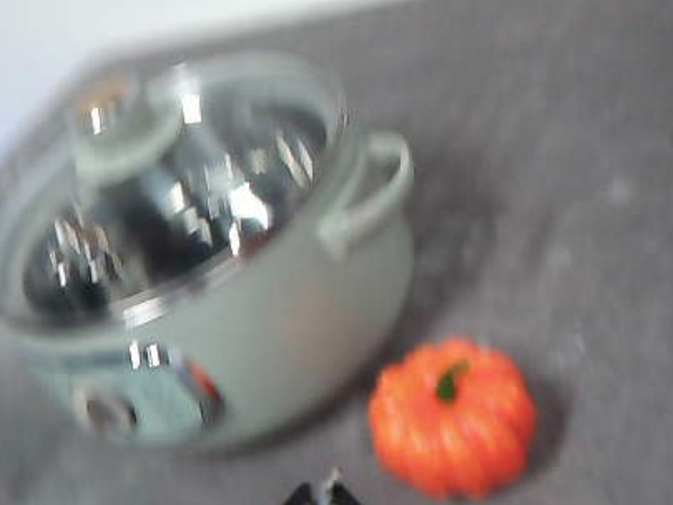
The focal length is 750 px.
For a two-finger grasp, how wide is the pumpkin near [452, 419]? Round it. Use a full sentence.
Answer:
The real width of the pumpkin near [452, 419] is roughly 8 cm.
